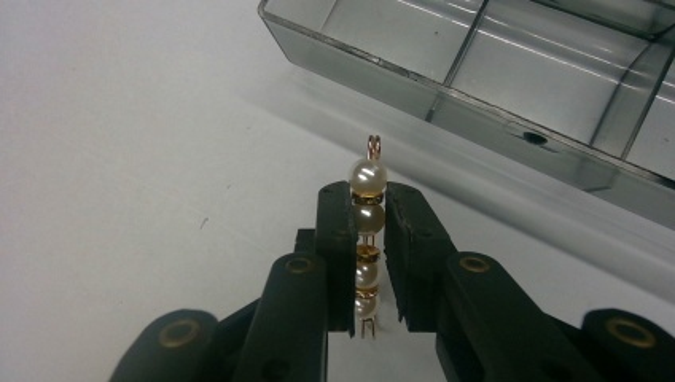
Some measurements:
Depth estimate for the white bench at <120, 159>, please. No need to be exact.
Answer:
0.16 meters
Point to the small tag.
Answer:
This image doesn't seem to have a small tag in it.
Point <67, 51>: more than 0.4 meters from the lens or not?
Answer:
no
